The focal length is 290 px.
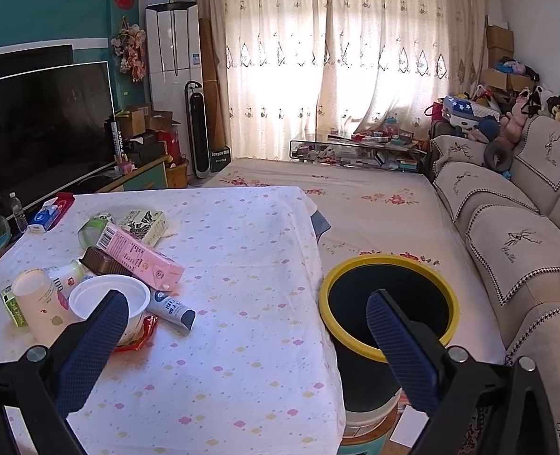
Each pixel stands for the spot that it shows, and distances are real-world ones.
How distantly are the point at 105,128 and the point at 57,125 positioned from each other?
462 millimetres

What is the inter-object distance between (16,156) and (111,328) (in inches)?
74.53

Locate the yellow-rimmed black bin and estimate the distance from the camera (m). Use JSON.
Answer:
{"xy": [348, 304], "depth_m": 0.523}

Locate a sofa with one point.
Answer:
[532, 244]

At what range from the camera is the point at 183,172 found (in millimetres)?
2479

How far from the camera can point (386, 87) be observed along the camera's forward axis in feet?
7.939

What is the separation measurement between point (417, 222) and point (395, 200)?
321mm

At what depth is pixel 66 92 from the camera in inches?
54.67

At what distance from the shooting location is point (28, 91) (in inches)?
43.18

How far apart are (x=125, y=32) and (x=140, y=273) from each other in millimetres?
2614

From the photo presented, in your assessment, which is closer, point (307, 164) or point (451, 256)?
point (451, 256)

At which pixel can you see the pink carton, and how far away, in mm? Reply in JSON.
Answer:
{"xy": [139, 255], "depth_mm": 329}

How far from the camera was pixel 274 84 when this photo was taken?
8.716 ft

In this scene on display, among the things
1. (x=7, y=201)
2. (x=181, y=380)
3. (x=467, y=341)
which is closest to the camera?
(x=181, y=380)

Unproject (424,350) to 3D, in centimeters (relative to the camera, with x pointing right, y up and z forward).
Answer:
(4.4, -3.6, 7.3)

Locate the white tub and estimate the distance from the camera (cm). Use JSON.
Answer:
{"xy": [89, 296], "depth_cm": 26.9}

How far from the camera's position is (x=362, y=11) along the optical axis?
2.085 meters

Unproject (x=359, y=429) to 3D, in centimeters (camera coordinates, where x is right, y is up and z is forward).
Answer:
(17.5, -41.1, 46.8)

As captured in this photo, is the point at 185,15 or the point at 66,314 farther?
the point at 185,15

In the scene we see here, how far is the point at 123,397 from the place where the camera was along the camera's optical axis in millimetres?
219

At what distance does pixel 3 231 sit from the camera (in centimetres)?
96.2
